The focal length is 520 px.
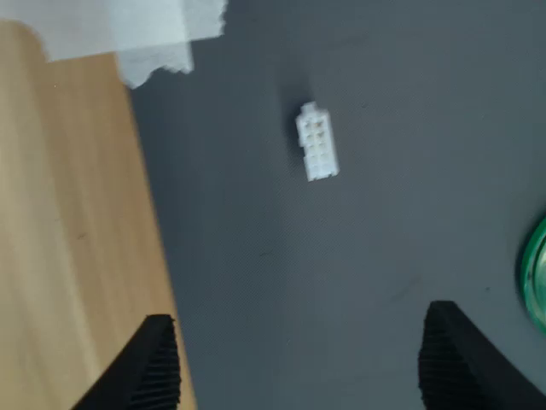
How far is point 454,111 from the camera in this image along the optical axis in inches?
8.88

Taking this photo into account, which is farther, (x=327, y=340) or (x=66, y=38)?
(x=327, y=340)

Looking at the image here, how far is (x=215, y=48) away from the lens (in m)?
0.216

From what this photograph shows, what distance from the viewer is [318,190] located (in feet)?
0.769

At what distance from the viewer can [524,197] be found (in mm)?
238

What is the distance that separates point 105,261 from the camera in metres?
0.243

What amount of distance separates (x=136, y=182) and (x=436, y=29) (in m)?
0.144

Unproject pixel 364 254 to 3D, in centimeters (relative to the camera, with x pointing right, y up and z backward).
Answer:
(4.3, -2.4, -24.4)

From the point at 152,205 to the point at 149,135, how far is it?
3.2cm

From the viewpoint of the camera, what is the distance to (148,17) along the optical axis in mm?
213

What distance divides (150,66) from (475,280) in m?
0.178

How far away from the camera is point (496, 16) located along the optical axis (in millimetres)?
215

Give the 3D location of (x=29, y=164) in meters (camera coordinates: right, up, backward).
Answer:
(-0.107, 0.018, -0.229)

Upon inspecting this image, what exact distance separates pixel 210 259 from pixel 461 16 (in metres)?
0.151

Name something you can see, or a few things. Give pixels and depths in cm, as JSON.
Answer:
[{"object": "white terminal", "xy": [316, 155], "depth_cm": 20.7}]

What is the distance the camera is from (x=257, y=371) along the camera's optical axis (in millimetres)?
261

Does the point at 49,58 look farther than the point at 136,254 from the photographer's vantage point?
No
